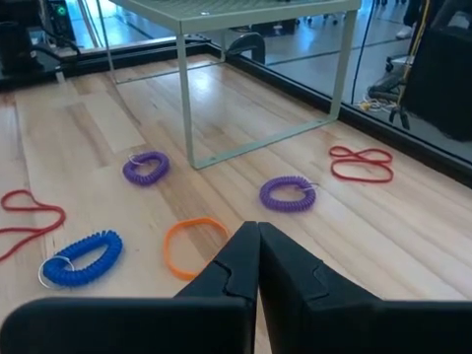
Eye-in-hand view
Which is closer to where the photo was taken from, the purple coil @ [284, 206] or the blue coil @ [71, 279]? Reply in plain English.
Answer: Looks like the blue coil.
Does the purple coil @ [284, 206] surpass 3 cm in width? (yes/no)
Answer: yes
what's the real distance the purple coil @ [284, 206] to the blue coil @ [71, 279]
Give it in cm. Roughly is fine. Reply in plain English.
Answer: It comes to 18 cm.
